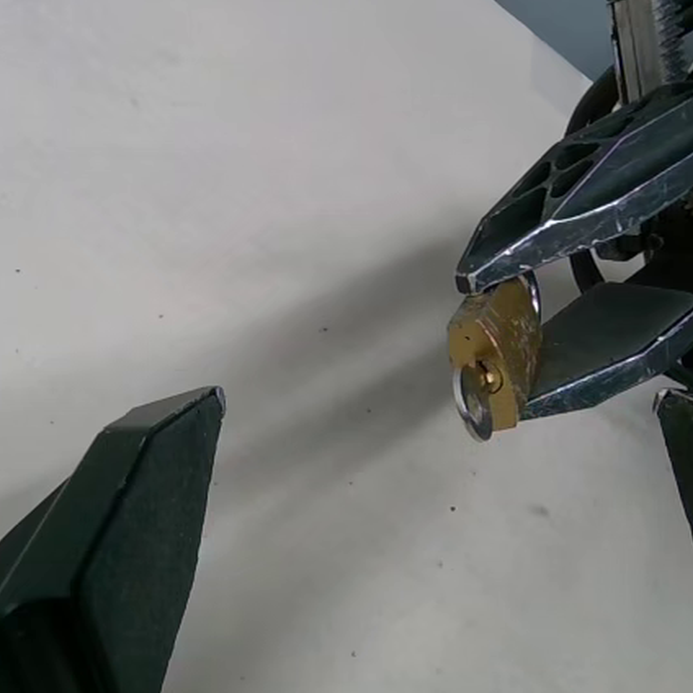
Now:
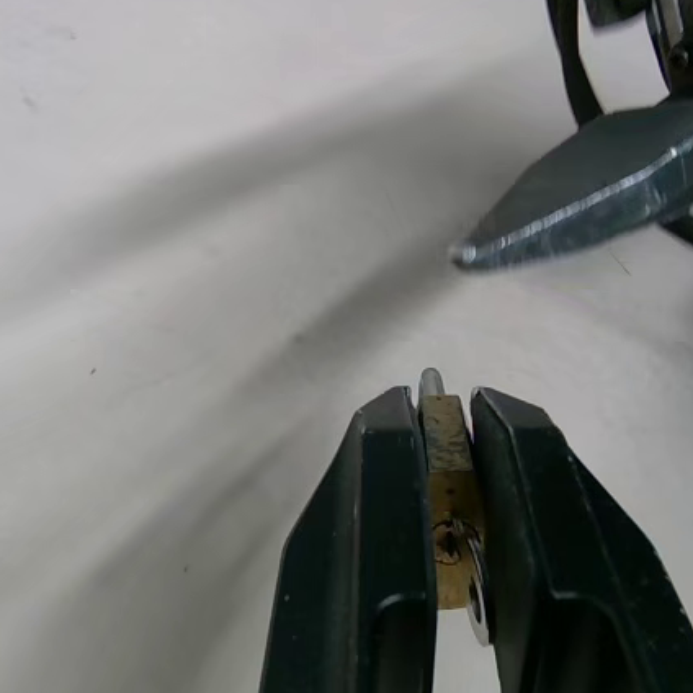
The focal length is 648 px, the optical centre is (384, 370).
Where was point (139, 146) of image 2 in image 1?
[220, 156]
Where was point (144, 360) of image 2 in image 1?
[205, 318]
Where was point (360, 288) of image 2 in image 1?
[382, 304]
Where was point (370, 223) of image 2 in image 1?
[396, 255]
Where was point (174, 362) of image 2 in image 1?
[228, 325]
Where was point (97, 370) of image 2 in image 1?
[168, 317]
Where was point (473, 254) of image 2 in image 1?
moved
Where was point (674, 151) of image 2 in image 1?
moved
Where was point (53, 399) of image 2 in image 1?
[132, 330]
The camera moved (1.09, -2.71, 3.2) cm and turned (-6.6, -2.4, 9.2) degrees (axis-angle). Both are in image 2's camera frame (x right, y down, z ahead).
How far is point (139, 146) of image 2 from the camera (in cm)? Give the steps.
Match in image 1: (220, 156)
Lens distortion: small
Corrected for the turn = (220, 156) rotated by (6.6, 2.4, -9.2) degrees = (203, 101)
Parallax in x = 203 - 139 = 64 px
Pixels from centre = 203 - 384 = -181 px
Depth = (focal length · move right - pixels from centre · move ahead) / parallax = (648 · 1.09 - (-181) · 3.2) / 64 = (706.32 - (-579.2)) / 64 = 1285.52 / 64 = 20.1 cm
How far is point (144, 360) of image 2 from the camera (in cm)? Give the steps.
Match in image 1: (205, 318)
Lens distortion: small
Corrected for the turn = (205, 318) rotated by (6.6, 2.4, -9.2) degrees = (220, 271)
Parallax in y = 271 - 360 = -89 px
Pixels from centre = 271 - 370 = -99 px
Depth = (focal length · move down - pixels from centre · move ahead) / parallax = (648 · (-2.71) - (-99) · 3.2) / (-89) = (-1756.08 - (-316.8)) / (-89) = -1439.28 / (-89) = 16.2 cm
